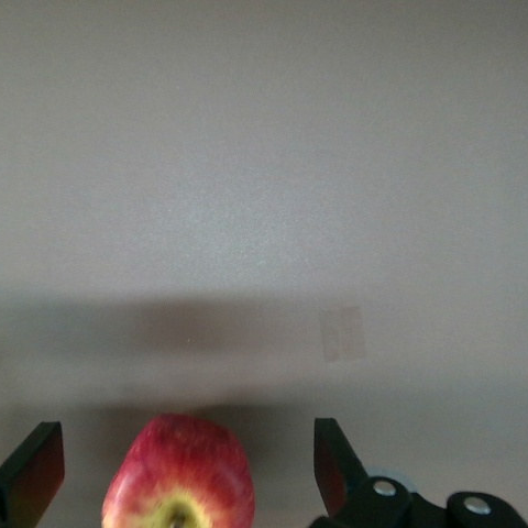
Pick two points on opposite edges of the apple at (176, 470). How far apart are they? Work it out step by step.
True size ≈ 5.8 cm
Edge pixels: (118, 470), (249, 470)
Size in the image = 249 - 118 = 131 px
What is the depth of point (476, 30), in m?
0.23
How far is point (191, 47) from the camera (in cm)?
23.0
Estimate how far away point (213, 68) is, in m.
0.23
